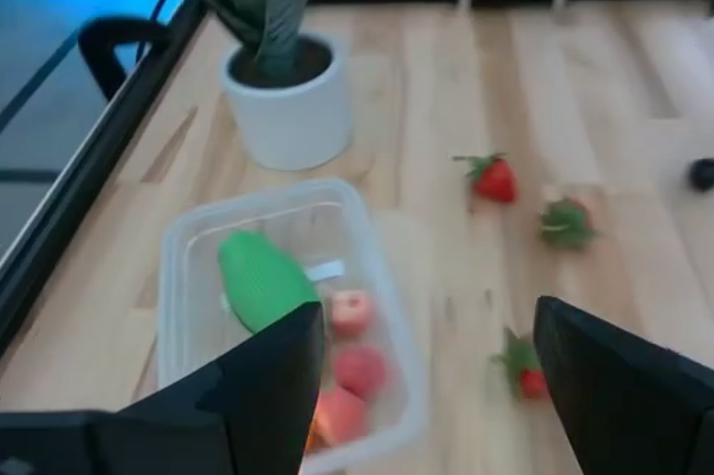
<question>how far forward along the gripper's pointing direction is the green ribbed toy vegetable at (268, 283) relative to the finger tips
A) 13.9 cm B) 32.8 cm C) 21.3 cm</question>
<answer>A</answer>
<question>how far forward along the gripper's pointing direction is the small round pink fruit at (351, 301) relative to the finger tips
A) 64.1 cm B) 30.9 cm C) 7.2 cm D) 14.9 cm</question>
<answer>D</answer>
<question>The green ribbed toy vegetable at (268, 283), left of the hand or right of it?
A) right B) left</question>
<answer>B</answer>
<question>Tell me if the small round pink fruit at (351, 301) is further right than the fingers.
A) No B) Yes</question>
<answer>A</answer>
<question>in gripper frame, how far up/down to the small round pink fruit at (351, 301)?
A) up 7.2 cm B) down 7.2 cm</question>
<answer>B</answer>
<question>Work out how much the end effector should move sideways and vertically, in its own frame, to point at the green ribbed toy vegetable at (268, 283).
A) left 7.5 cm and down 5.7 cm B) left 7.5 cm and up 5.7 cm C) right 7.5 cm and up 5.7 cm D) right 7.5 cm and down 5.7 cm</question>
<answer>A</answer>
